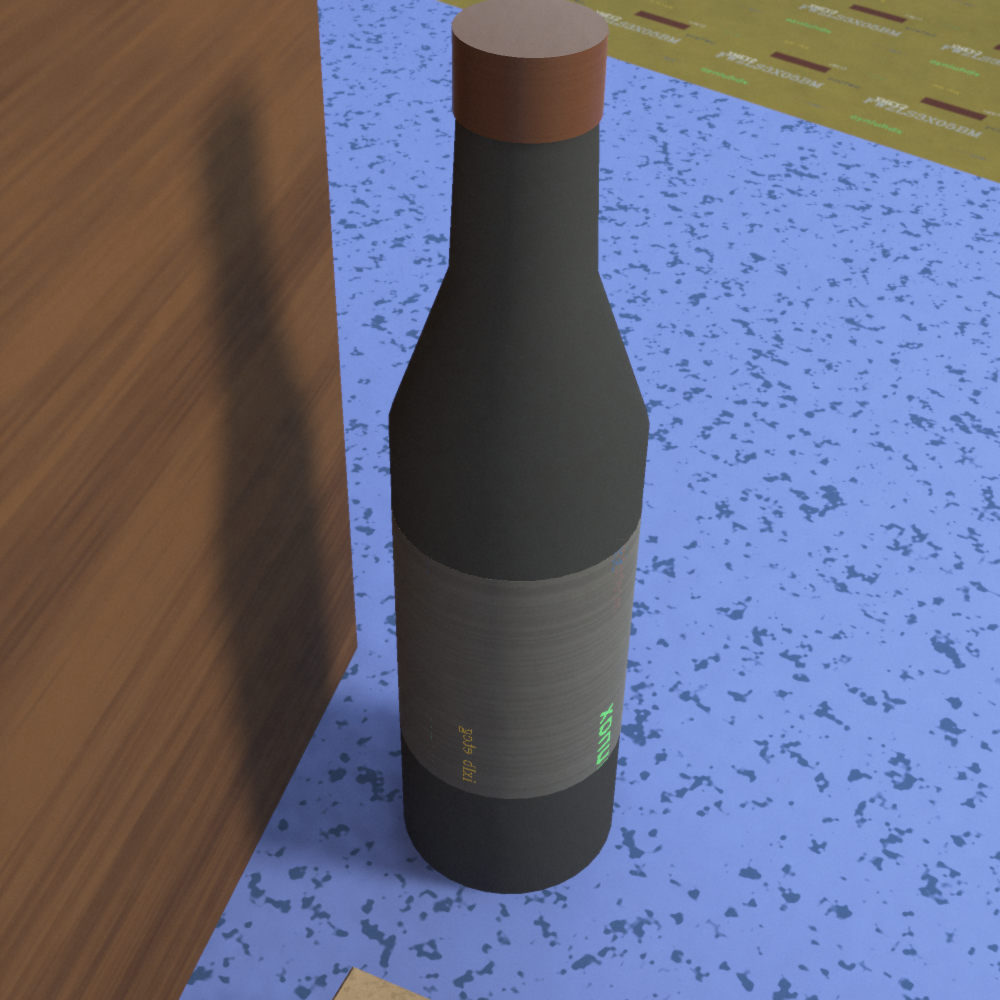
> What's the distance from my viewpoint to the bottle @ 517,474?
Roughly 32.4 cm.
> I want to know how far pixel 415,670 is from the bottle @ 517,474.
Roughly 7.5 cm.
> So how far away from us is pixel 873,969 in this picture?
Roughly 39.7 cm.
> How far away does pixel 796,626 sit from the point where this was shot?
Roughly 49.7 cm.
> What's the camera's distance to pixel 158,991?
Roughly 37.3 cm.
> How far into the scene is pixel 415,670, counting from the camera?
Roughly 37.7 cm.
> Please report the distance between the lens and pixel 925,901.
Roughly 41.4 cm.
